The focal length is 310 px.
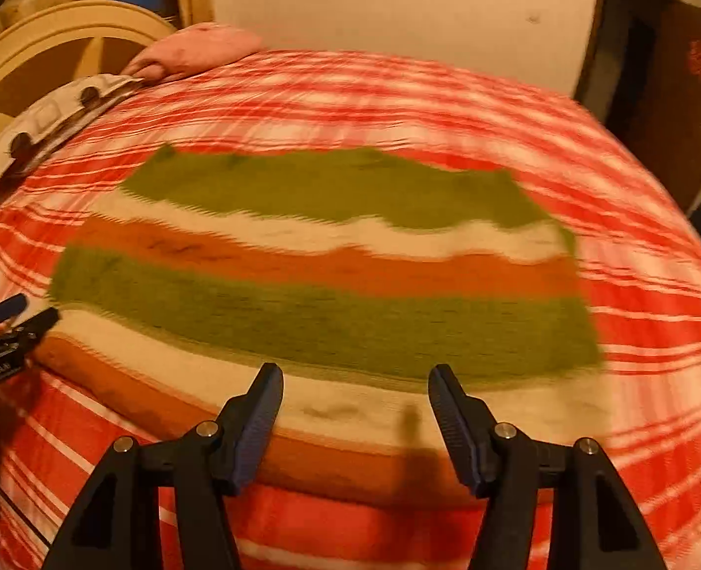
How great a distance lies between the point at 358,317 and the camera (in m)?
0.163

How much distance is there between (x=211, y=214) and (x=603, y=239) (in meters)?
0.392

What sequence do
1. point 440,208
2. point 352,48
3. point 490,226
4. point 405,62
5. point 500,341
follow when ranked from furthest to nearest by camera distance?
1. point 352,48
2. point 405,62
3. point 440,208
4. point 490,226
5. point 500,341

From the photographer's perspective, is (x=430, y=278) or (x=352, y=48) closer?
(x=430, y=278)

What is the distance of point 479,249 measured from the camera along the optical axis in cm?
18.8

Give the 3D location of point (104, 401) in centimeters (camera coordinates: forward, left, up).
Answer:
(12.8, 14.9, -6.9)

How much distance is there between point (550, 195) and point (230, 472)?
0.377 metres

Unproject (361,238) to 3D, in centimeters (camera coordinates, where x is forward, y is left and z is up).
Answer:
(19.7, -0.7, 3.0)

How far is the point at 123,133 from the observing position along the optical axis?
0.413 m

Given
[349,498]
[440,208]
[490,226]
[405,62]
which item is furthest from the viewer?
[405,62]

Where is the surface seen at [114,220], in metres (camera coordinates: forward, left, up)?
(0.210, 0.215, 0.059)

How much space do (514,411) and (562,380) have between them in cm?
3.5

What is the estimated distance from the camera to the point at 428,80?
0.616 m

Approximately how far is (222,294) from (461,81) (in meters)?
0.846

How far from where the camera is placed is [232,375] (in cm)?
14.5

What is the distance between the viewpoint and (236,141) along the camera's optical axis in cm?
34.6

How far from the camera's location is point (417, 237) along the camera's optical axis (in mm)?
199

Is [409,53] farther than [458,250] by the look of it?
Yes

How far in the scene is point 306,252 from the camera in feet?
0.630

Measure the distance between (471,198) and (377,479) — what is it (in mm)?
226

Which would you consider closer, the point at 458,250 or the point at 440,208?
the point at 458,250

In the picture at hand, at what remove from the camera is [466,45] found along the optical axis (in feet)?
4.409

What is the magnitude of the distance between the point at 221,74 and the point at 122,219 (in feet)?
2.473
